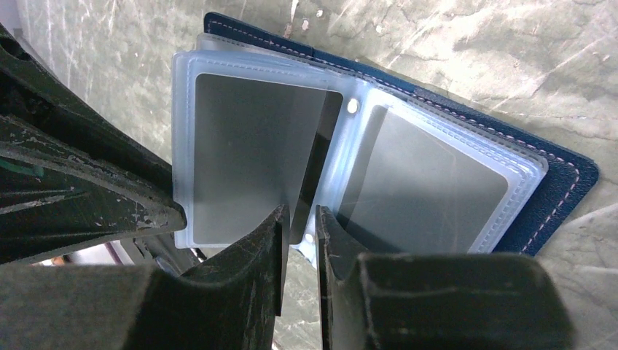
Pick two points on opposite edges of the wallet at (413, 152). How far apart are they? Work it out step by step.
Real span ≈ 13.3 cm
Opposite edges: (172, 127), (597, 171)
Apparent span = √((597 − 172)² + (171 − 127)²) = 427 px
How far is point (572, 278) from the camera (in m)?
0.10
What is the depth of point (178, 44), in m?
0.20
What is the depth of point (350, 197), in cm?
13.8
